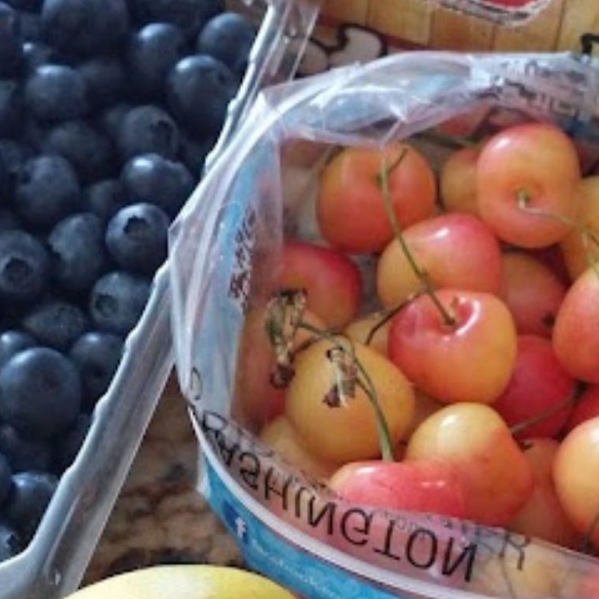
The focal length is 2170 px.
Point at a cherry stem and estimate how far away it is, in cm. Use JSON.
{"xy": [404, 240], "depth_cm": 39.9}
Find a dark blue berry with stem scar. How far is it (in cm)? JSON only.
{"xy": [39, 393], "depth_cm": 38.2}
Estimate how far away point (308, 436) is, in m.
0.378
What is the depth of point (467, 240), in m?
0.395
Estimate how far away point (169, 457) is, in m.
0.408
